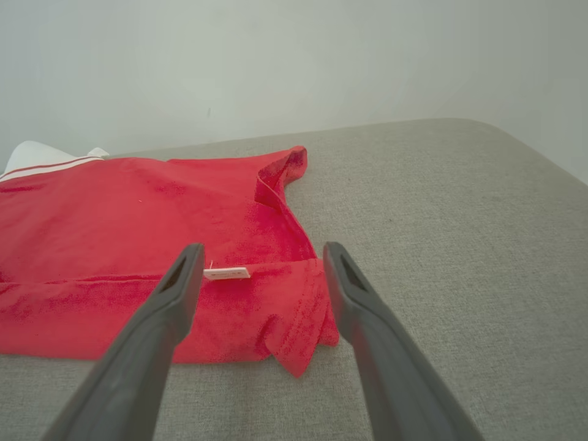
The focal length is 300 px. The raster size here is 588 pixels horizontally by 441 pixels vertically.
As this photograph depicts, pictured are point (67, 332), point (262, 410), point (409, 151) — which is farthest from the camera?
point (409, 151)

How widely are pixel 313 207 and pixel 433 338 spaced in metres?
0.141

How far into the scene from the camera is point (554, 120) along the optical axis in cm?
60.7

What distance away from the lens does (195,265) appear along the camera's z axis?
97mm

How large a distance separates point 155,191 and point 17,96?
48.5cm

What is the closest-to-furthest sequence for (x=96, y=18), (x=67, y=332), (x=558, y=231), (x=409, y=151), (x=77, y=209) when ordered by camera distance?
(x=67, y=332), (x=558, y=231), (x=77, y=209), (x=409, y=151), (x=96, y=18)

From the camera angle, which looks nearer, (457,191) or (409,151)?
(457,191)

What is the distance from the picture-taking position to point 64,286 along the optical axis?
202 millimetres

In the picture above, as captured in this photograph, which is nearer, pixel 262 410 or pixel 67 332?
pixel 262 410

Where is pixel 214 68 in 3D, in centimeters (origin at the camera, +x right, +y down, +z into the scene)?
(-14.1, -26.7, 51.8)

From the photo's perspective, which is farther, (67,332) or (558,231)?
(558,231)

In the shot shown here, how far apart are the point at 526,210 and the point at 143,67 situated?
585 mm

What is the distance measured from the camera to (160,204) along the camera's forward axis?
281 millimetres

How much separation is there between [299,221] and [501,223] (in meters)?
0.167

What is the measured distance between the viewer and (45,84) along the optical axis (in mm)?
509

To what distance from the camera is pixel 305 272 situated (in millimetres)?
194

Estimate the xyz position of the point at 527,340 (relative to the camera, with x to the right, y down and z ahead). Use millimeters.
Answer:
(139, 72, 183)

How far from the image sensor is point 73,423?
0.165 feet

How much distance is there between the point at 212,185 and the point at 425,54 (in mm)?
457

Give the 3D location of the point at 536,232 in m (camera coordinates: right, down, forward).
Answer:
(0.194, 0.010, 0.249)

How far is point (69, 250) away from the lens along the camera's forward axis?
243 mm

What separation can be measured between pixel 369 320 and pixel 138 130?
24.81 inches

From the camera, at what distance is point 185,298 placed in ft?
0.285
